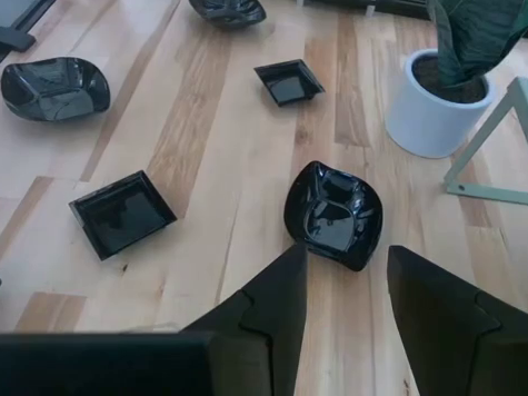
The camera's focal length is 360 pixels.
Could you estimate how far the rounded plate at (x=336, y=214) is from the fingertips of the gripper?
21 cm.
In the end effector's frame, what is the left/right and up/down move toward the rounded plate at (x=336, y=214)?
1 cm to the right and 7 cm down.
